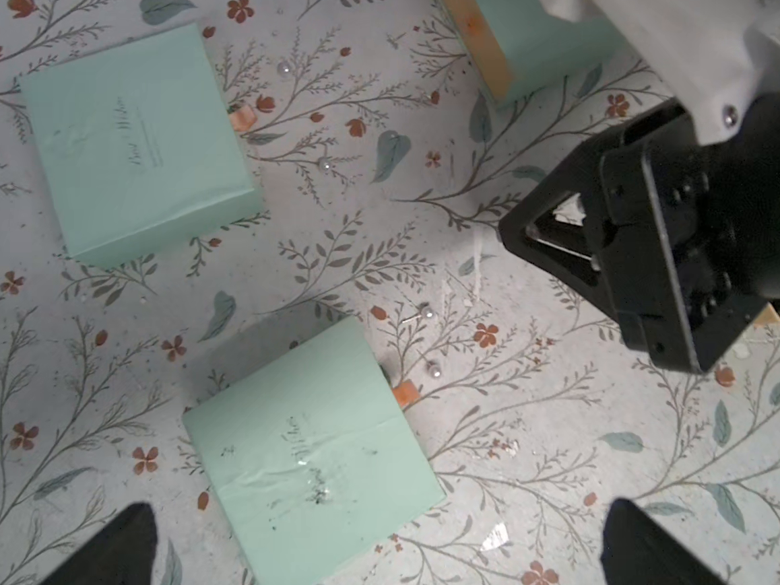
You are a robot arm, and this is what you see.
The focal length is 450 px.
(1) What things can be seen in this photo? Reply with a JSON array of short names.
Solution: ["pale green boxes", "floral-patterned surface", "black mechanical arm part", "white covering on the arm part", "dark blurry gripper tips", "small shiny beads or droplets"]
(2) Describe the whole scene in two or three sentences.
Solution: Pale green, box-like objects rest on a light surface with a floral pattern of brown stems, grey-blue leaves and small rust-coloured flowers. Two are fully or mostly in view on the left, and another is partly visible at the top. A black mechanical part with a triangular opening reaches in from the right, and dark, blurry gripper tips show at the bottom corners.
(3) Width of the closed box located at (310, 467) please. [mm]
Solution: 90
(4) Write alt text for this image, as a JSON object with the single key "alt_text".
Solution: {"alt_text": "View from above of pale green boxes on a floral-patterned surface, with a black mechanical part reaching in from the right."}
